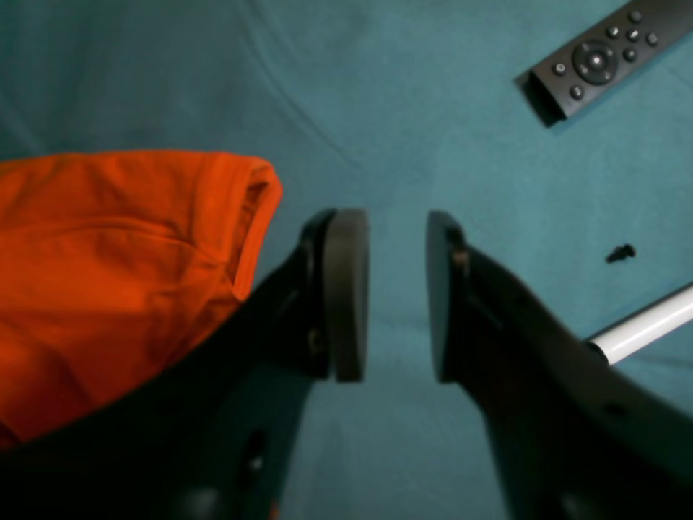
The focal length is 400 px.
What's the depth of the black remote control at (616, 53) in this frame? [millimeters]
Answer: Depth: 231 mm.
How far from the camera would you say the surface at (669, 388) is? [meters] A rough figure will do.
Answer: Maybe 0.22 m.
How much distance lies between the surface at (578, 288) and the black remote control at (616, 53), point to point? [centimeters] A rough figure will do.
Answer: Roughly 15 cm in a straight line.
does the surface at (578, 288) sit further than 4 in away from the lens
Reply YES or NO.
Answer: YES
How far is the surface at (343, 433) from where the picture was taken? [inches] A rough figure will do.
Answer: 9 in or so.
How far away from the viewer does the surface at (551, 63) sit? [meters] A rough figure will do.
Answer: I'd estimate 0.23 m.
